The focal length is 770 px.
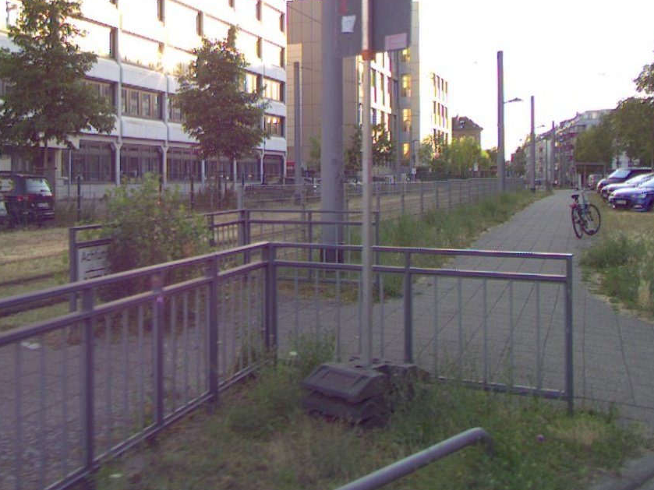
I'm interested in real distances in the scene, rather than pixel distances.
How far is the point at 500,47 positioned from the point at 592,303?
86.3 feet

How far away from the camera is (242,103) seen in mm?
35245

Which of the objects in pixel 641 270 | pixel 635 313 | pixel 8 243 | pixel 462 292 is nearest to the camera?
pixel 635 313

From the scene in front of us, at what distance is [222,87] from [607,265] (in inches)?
1030

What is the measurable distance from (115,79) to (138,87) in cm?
290

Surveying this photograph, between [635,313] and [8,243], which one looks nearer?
[635,313]

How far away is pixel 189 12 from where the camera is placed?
53.8 metres

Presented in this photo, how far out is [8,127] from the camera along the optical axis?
23238mm

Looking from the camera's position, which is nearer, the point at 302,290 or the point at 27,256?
the point at 302,290

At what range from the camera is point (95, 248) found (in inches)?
265

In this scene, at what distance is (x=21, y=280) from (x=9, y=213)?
10.3m

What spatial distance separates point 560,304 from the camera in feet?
30.8

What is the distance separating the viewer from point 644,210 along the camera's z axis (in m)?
27.6

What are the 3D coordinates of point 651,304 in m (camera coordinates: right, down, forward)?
(3.42, 0.58, 9.54)

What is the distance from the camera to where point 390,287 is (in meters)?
9.81

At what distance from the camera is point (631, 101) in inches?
1698

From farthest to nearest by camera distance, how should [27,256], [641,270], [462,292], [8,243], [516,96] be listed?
[516,96] → [8,243] → [27,256] → [641,270] → [462,292]

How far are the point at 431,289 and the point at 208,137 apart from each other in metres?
26.6

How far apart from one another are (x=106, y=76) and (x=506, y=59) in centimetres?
2200

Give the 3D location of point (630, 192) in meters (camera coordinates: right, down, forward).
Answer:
(10.60, -1.98, 30.92)

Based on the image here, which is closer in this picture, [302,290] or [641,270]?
[302,290]

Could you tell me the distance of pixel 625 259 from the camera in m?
13.3

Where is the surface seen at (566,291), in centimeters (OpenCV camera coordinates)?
(281, 51, 1041)
